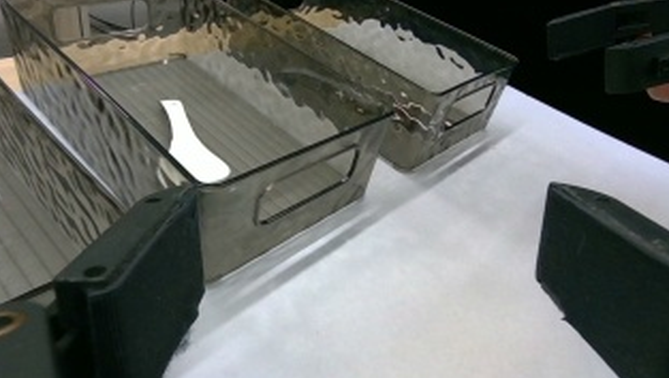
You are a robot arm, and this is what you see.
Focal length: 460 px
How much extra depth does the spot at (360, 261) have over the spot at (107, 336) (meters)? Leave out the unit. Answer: 0.240
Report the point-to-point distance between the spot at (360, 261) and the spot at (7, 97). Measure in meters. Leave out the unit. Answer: 0.220
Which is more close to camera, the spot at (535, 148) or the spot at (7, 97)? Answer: spot at (7, 97)
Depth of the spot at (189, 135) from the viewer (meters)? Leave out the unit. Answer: 0.341
